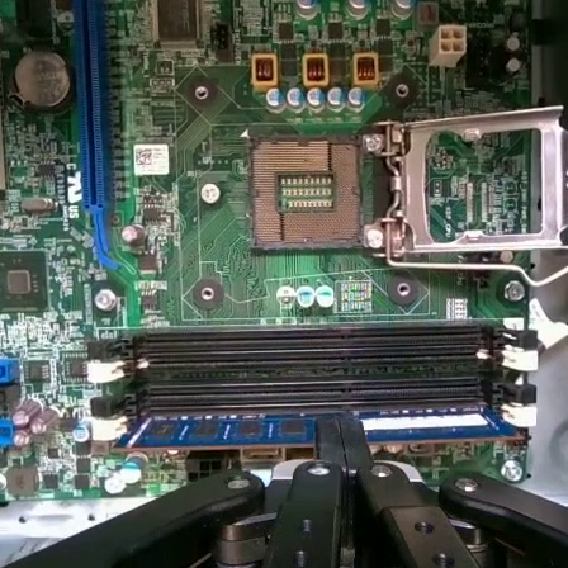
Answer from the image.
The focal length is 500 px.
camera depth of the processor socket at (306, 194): 189 mm.
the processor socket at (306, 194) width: 40 mm.
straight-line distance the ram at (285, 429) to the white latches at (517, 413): 84 mm.
